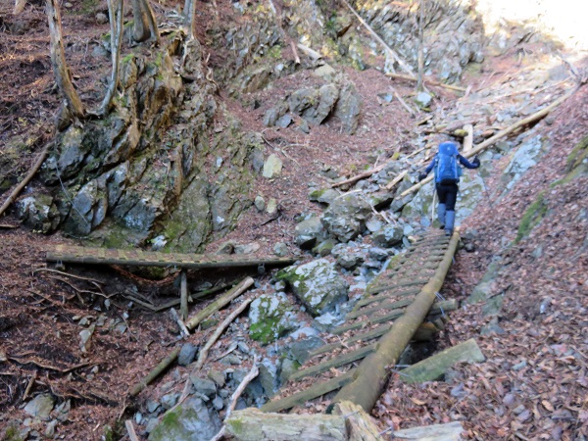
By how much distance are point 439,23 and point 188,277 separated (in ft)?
63.8

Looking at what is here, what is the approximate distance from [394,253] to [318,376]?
5.44 m

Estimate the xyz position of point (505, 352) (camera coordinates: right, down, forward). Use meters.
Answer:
(1.98, 1.24, 3.33)

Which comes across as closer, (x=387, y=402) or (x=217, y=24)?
(x=387, y=402)

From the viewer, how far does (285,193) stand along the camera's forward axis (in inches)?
457

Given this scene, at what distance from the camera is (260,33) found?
16.0 meters

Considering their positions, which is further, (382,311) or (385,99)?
(385,99)

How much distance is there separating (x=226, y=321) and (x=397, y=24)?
64.7 ft

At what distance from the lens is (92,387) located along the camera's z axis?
6.44 metres

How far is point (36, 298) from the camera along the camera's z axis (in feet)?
21.9

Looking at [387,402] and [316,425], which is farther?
[387,402]

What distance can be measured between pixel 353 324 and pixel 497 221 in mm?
4350

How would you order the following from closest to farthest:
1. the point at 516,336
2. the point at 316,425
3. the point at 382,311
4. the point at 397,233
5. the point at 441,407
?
the point at 316,425, the point at 441,407, the point at 516,336, the point at 382,311, the point at 397,233

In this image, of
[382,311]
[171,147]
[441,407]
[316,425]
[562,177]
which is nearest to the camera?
[316,425]

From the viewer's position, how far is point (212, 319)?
801cm

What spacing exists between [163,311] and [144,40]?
26.8 ft

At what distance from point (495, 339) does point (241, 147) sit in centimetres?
1019

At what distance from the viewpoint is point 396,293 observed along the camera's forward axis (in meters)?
4.93

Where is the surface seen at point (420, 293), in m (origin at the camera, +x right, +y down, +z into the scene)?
(1.61, 0.93, 4.51)

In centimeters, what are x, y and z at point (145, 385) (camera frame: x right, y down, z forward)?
(-284, 316, 679)

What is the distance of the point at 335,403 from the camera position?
8.12 feet

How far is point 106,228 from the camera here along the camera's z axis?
28.8ft

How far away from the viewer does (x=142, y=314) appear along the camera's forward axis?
796 cm
